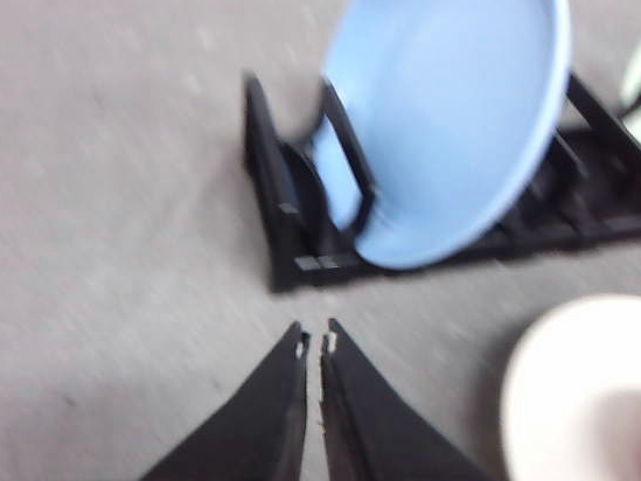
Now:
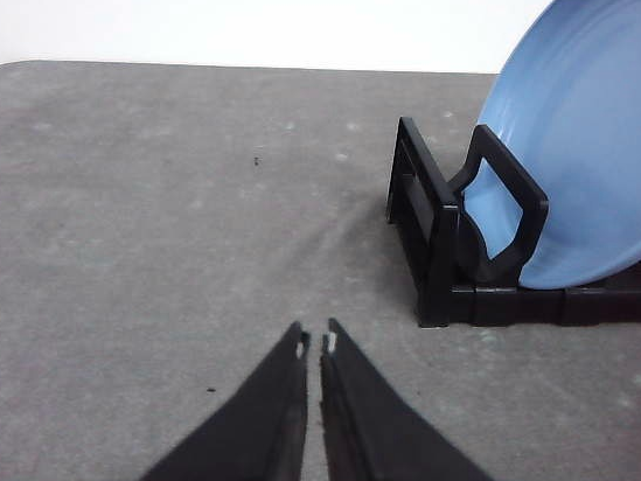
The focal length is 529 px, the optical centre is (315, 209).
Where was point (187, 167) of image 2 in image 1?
[15, 112]
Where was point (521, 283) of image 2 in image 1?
[358, 252]
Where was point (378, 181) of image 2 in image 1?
[234, 120]
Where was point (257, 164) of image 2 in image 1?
[98, 100]
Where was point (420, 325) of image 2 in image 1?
[271, 297]
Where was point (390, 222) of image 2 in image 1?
[245, 175]
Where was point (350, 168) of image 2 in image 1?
[204, 102]
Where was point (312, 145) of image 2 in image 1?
[161, 69]
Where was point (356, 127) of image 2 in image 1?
[209, 38]
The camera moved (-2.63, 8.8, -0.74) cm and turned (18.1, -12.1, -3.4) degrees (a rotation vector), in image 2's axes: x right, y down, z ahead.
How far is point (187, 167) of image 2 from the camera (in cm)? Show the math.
Match in image 1: (15, 112)
Lens distortion: small
Without the rotation = (15, 112) rotated by (-18.1, 12.1, 3.4) degrees = (152, 269)
Parallax in y = 269 - 167 = 102 px
Pixels from centre = 269 - 209 = 60 px
Depth = (focal length * move down - pixels from centre * move ahead) / parallax = (529 * 8.8 - 60 * (-0.74)) / 102 = (4655.2 - (-44.4)) / 102 = 4699.6 / 102 = 46.1 cm
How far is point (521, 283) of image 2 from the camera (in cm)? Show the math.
Match in image 1: (358, 252)
Lens distortion: small
Without the rotation = (358, 252) rotated by (-18.1, 12.1, 3.4) degrees = (475, 444)
Parallax in y = 444 - 283 = 161 px
Pixels from centre = 444 - 209 = 235 px
Depth = (focal length * move down - pixels from centre * move ahead) / parallax = (529 * 8.8 - 235 * (-0.74)) / 161 = (4655.2 - (-173.9)) / 161 = 4829.1 / 161 = 30.0 cm
